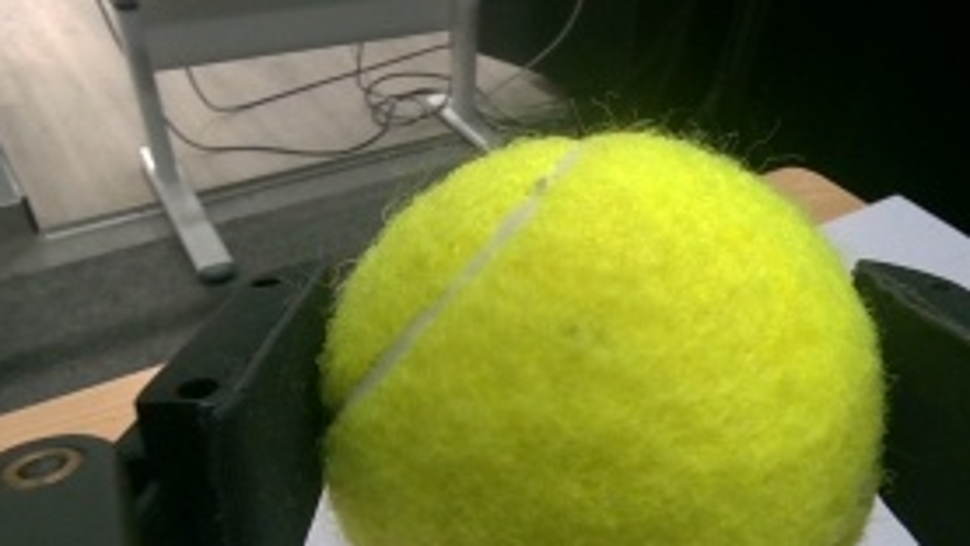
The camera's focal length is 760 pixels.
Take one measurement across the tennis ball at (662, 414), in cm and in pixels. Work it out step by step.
Physical size ≈ 6.7 cm
Endpoints: (330, 414), (880, 414)
Size in the image = 880 - 330 = 550 px
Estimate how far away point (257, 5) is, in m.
1.527
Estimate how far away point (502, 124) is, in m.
2.127
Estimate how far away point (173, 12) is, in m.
1.430
